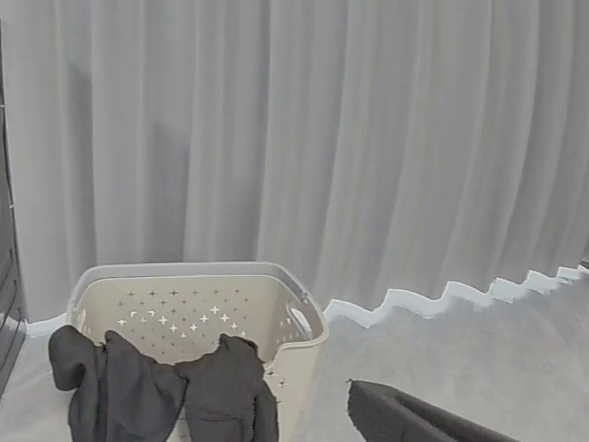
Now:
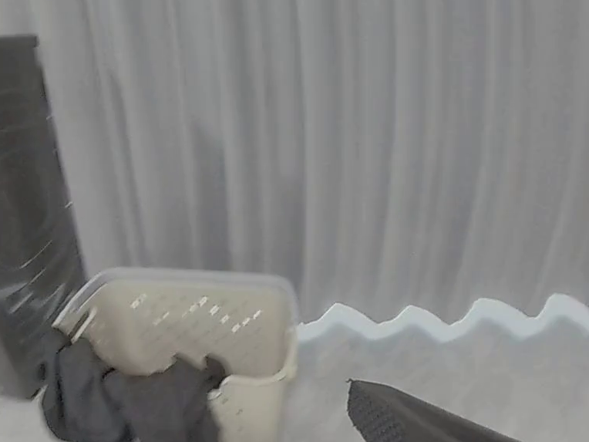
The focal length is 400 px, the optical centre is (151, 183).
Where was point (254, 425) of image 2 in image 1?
[292, 400]
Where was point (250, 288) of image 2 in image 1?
[245, 274]
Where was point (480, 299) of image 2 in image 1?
[391, 289]
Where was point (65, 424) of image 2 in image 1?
[104, 432]
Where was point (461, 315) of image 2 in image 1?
[379, 303]
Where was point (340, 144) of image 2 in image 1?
[290, 151]
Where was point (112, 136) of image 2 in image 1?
[62, 135]
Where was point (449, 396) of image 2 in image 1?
[392, 367]
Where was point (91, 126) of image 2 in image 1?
[42, 123]
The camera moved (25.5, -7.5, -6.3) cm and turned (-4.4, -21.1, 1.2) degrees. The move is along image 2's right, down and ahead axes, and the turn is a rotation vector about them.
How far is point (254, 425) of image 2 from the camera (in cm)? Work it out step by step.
Match in image 1: (292, 400)
Lens distortion: too large to triangulate
Depth by eye ≈ 50.6 cm
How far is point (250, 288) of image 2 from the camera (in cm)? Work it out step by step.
Match in image 1: (245, 274)
Lens distortion: small
Corrected for the turn = (245, 274) rotated by (4.4, 21.1, -1.2) degrees = (423, 251)
Shift in x = 423 - 250 = 173 px
Pixels from centre = 423 - 151 = 272 px
Depth = (focal length × move right - pixels from centre × move ahead) / shift = (400 × 25.5 - 272 × (-6.3)) / 173 = (10200 - (-1713.6)) / 173 = 11913.6 / 173 = 68.9 cm
